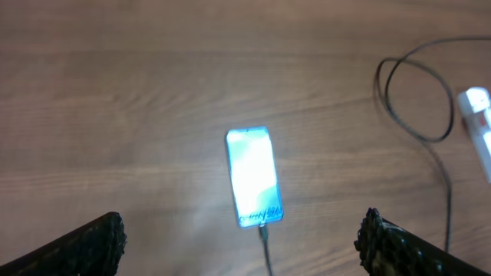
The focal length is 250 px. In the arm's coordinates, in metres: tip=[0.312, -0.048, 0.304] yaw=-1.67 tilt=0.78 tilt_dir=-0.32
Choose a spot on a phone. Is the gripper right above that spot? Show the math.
Phone: pixel (251, 158)
Where the gripper would land: (201, 217)
Offset right in the picture ≈ 0.077 m
Offset up in the picture ≈ 0.096 m
Picture right, in the arm's axes = (cos(yaw), sin(yaw)) = (cos(-1.67), sin(-1.67)) = (-0.099, -0.995)
Picture up, in the arm's axes = (-sin(yaw), cos(yaw)) = (0.995, -0.099)
Move = offset right · picture right + offset up · picture up = 0.077 · (-0.099, -0.995) + 0.096 · (0.995, -0.099) = (0.088, -0.086) m
Goal = tip + move = (0.312, -0.048) + (0.088, -0.086) = (0.400, -0.134) m
Length of the move = √(0.088² + (-0.086)²) = 0.123 m
Lined up (within 0.02 m)? 0.123 ≥ 0.02, so no
